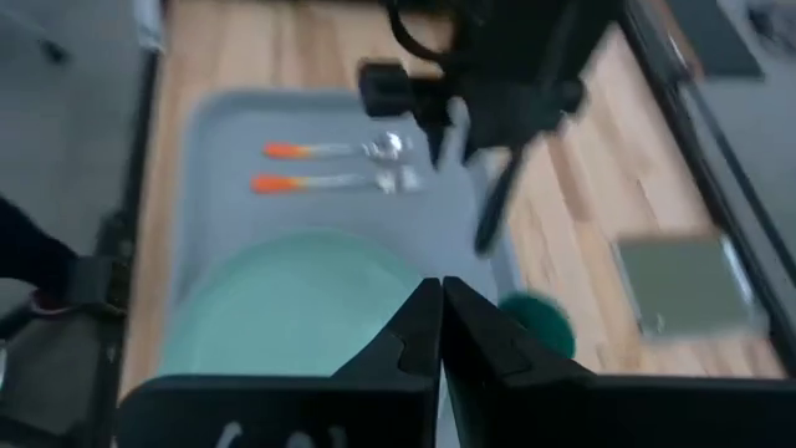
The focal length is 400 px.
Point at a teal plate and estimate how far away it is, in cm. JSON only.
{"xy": [286, 311], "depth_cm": 39.8}
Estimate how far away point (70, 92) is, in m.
1.45
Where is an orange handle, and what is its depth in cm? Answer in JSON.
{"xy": [266, 184], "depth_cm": 46.7}
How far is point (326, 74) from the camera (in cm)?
55.9
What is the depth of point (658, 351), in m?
0.47
